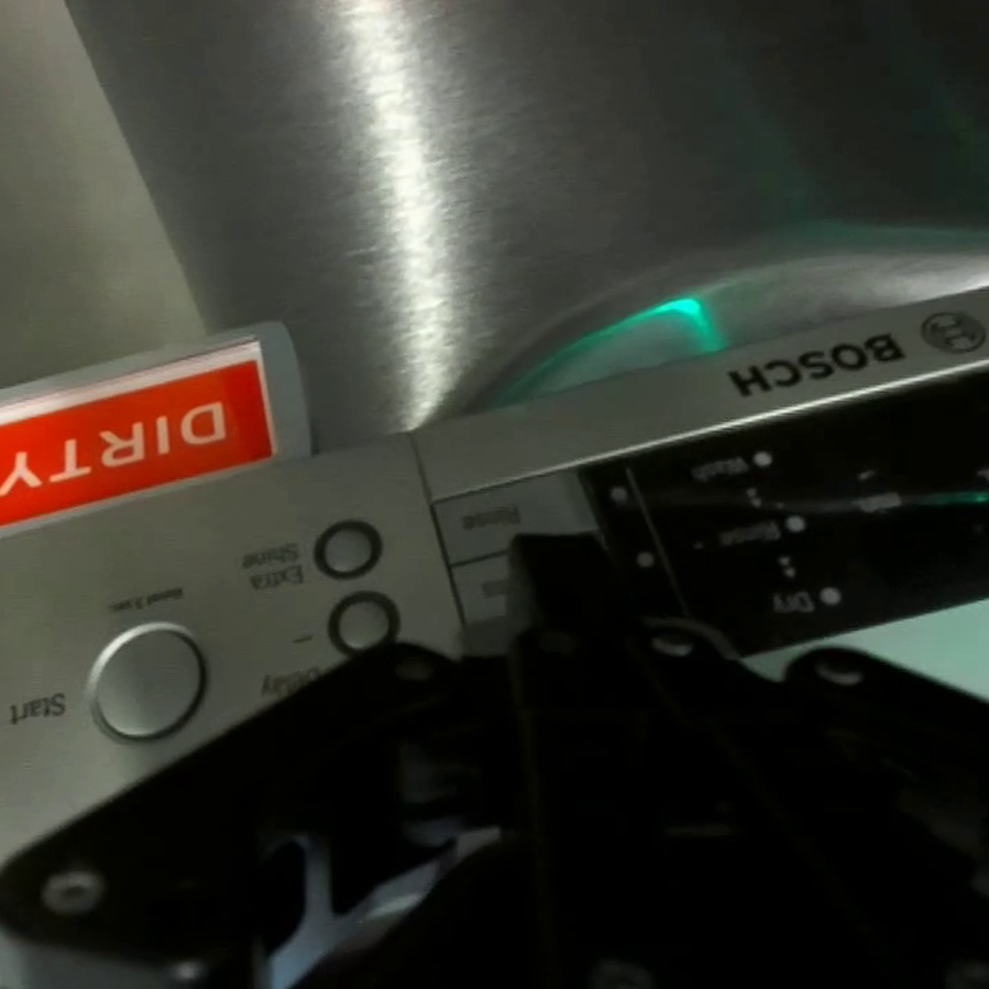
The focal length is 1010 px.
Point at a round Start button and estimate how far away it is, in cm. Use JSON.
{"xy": [150, 681], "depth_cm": 18.8}
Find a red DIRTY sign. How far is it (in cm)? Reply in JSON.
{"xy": [109, 447], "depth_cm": 23.7}
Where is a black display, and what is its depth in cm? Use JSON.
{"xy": [912, 482], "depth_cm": 18.7}
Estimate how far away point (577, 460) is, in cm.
19.9
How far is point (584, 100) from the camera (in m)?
0.31
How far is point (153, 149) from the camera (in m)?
0.34
